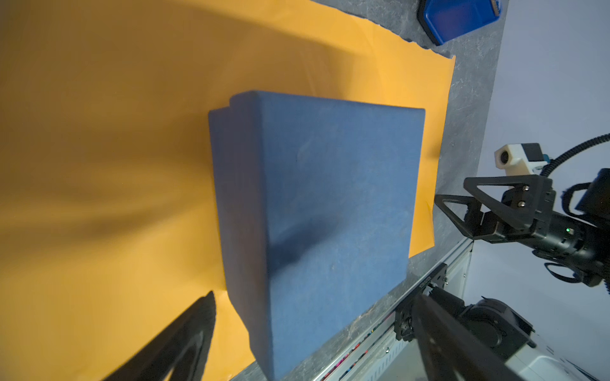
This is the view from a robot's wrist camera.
How far past the fingertips, in the pointing direction, is the paper at [117, 74], in cm? Use a full sentence.
To be level with the paper at [117, 74], the gripper must still advance 5.8 cm.
Side offset from my fingertips to the paper at [117, 74], in cm? Use a full sentence.
I need to move sideways to line up with the paper at [117, 74], and the move is 9.3 cm left.
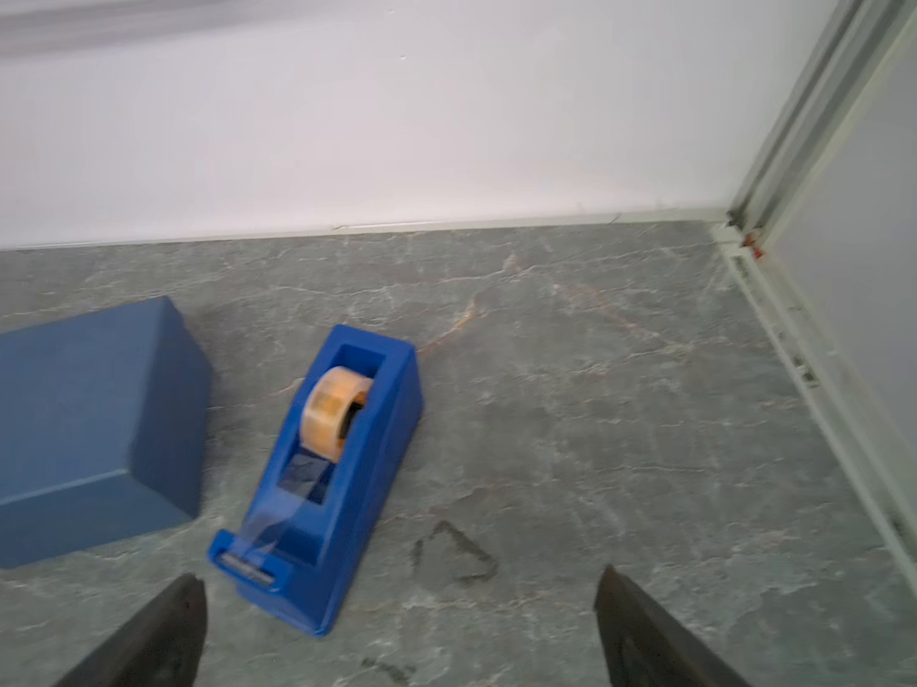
How far past the fingertips, in the pointing direction, is the bright blue tape dispenser at [358, 460], in cm? Use a full sentence.
To be level with the bright blue tape dispenser at [358, 460], the gripper must still advance 11.3 cm.
Side offset from my fingertips to the bright blue tape dispenser at [358, 460], in cm? Use a full sentence.
I need to move sideways to line up with the bright blue tape dispenser at [358, 460], and the move is 2.0 cm left.
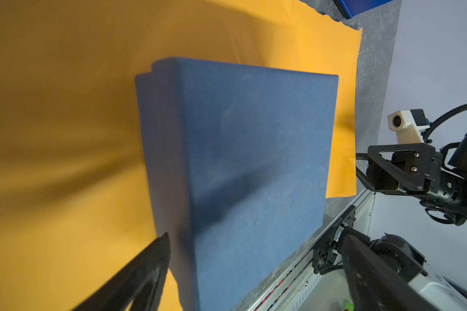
How far past the fingertips, in the pointing direction, is the paper at [71, 36], in cm? Use a full sentence.
To be level with the paper at [71, 36], the gripper must still advance 5.1 cm.
Side offset from my fingertips to the paper at [71, 36], in cm? Use a full sentence.
I need to move sideways to line up with the paper at [71, 36], and the move is 9.3 cm left.
